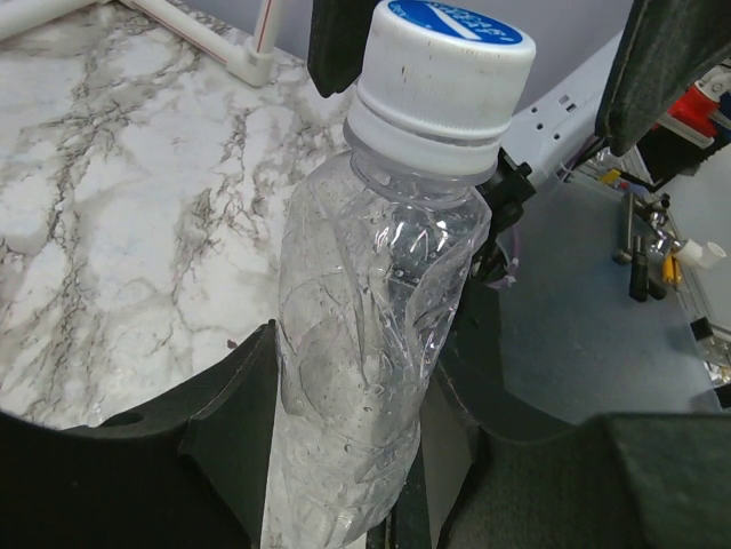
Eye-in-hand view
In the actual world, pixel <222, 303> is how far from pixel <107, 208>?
13.3 centimeters.

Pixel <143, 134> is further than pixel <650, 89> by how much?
36.9 centimeters.

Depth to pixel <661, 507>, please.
3.2 centimeters.

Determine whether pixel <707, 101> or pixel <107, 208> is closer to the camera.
Pixel <107, 208>.

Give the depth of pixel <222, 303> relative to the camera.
39.6 centimeters.

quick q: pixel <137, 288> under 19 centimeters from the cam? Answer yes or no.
No.

